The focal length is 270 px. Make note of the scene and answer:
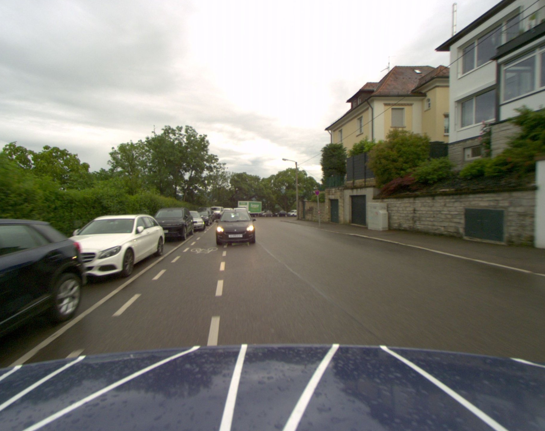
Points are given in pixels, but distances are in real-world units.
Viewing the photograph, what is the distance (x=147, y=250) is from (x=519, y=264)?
10.2 m

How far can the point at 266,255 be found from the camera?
916 centimetres

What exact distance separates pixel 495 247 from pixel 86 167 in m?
32.5

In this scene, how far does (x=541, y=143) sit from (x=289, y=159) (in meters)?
29.3

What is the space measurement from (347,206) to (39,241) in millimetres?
20622

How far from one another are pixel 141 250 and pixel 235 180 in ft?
173

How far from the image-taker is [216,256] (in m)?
9.23

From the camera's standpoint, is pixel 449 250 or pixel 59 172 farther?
pixel 59 172

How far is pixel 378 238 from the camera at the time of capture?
44.7ft

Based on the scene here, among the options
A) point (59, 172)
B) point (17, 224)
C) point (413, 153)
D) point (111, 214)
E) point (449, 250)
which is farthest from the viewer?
point (59, 172)

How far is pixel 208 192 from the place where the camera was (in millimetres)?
57040

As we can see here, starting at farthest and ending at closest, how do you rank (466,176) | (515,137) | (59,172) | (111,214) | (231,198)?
(231,198)
(59,172)
(111,214)
(466,176)
(515,137)

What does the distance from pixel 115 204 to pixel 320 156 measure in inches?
777

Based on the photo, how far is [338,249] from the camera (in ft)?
34.9

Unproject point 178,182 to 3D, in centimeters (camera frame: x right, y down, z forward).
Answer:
(-1293, -446, 3568)

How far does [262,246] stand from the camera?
1129cm

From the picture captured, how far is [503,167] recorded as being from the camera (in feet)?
35.1

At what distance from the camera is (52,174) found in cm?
2335

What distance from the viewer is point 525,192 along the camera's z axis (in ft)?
30.3

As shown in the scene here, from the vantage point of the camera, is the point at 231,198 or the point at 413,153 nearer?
the point at 413,153

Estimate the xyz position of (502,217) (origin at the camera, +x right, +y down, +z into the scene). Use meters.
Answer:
(7.61, 0.04, 9.95)

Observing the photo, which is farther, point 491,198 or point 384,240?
point 384,240

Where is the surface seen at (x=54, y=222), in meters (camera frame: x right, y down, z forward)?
(-7.90, 0.26, 9.02)
